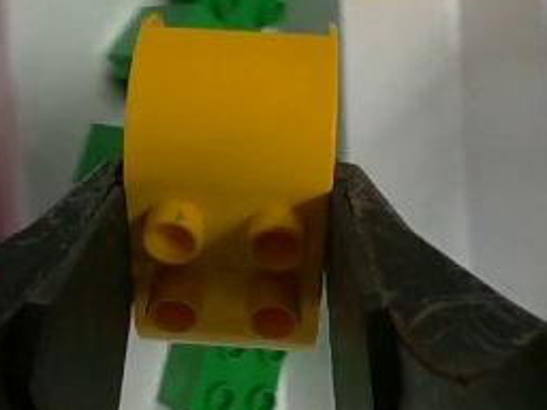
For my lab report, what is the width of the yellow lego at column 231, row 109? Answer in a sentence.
I'd put it at 31 mm.

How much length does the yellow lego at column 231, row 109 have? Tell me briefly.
Around 52 mm long.

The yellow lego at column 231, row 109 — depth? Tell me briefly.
Somewhere near 125 mm.

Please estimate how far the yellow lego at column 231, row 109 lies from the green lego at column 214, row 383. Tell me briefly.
roughly 149 mm

